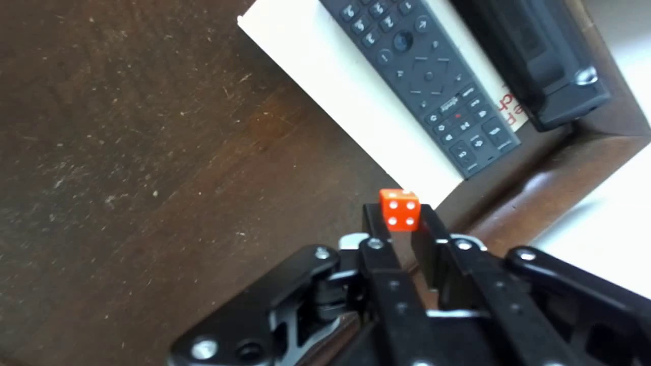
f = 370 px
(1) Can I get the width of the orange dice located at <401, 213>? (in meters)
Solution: about 0.016 meters
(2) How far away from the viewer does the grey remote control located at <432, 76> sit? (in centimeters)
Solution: about 22.8 centimeters
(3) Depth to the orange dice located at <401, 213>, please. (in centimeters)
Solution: about 15.9 centimeters
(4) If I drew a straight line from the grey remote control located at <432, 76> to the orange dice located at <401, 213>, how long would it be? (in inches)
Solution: about 4.3 inches
